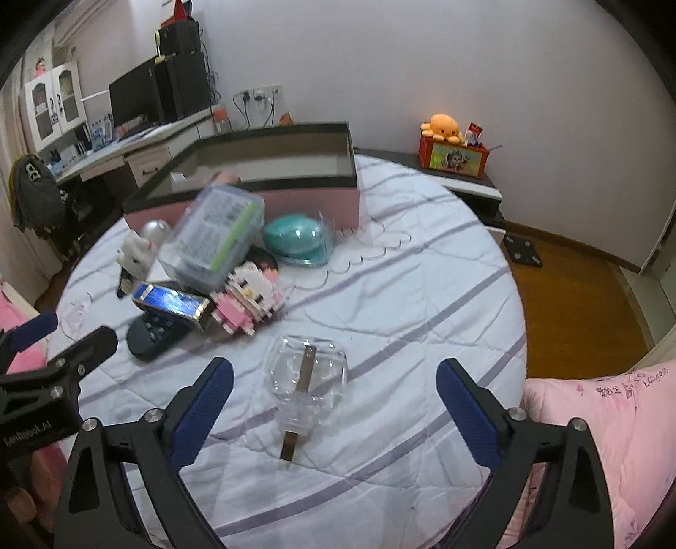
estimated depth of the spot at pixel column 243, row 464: 11.9 cm
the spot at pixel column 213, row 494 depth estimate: 10.4 cm
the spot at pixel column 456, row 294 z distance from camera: 19.9 cm
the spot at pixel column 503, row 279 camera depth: 21.0 cm
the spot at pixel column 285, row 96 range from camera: 109.2 cm
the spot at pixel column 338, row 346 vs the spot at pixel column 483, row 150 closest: the spot at pixel column 338, row 346
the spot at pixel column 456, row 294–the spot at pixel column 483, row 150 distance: 117.3 cm
